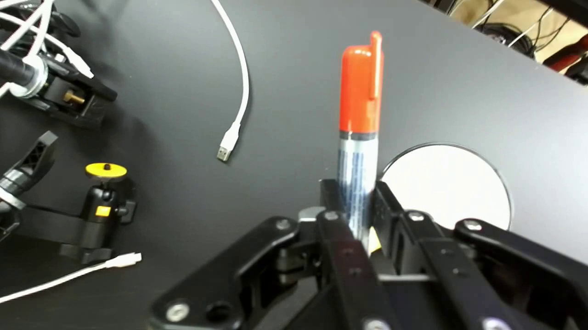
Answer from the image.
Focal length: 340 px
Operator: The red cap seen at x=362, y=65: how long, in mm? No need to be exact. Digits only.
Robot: 37
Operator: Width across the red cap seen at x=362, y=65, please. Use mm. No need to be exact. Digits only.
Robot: 17
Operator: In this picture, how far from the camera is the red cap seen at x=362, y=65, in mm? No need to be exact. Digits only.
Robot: 142
